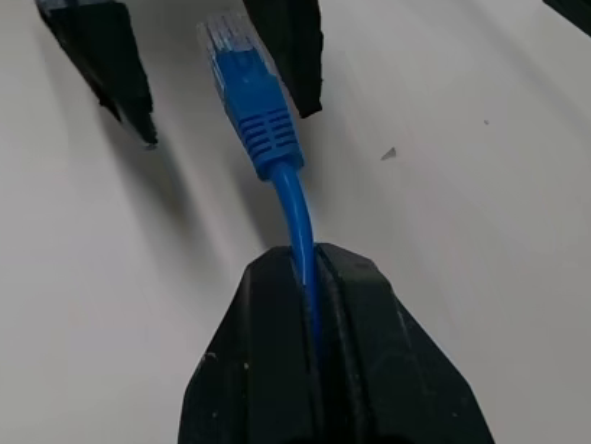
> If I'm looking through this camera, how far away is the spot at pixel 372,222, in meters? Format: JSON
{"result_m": 0.172}
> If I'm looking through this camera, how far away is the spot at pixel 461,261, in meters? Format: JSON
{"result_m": 0.170}
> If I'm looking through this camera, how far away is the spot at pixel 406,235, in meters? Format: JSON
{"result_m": 0.172}
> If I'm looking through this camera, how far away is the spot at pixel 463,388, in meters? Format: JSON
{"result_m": 0.067}
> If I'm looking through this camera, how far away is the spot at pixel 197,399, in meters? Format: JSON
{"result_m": 0.066}
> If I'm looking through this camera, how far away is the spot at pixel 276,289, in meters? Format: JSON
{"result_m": 0.078}
